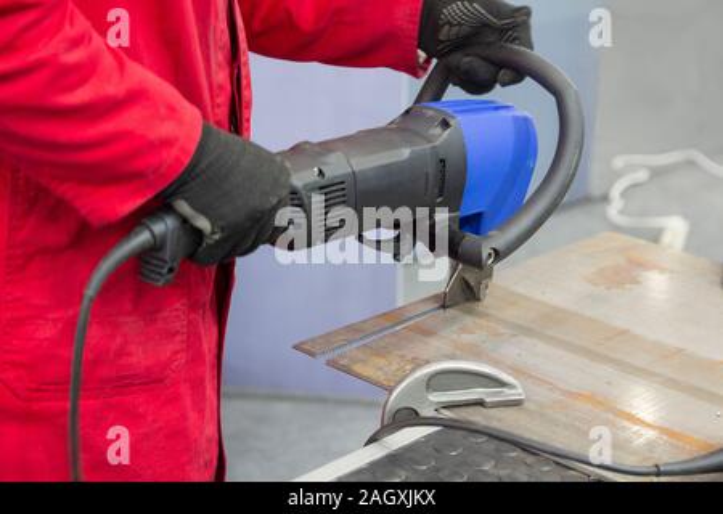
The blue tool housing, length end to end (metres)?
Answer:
0.13 m
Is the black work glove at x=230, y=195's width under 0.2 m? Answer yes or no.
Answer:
Yes
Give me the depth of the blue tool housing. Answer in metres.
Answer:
1.53 m
